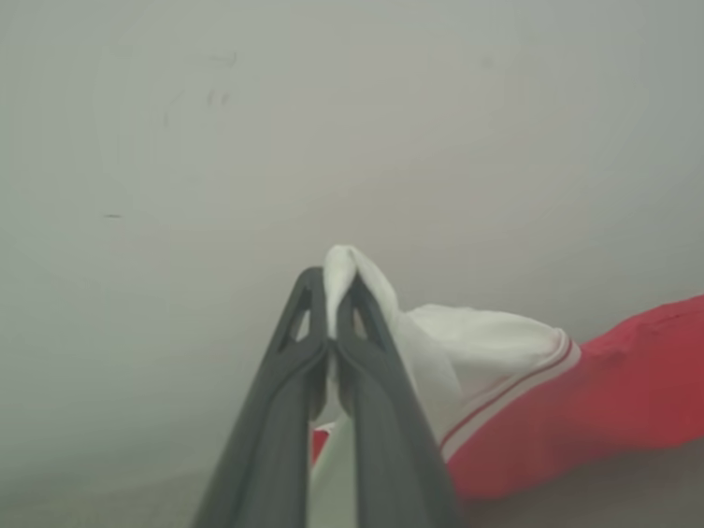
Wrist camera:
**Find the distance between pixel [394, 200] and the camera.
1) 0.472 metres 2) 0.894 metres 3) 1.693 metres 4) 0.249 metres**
1) 0.472 metres

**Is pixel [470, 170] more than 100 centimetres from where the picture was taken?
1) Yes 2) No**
2) No

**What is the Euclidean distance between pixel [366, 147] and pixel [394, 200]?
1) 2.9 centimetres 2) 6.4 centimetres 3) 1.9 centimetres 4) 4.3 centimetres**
2) 6.4 centimetres

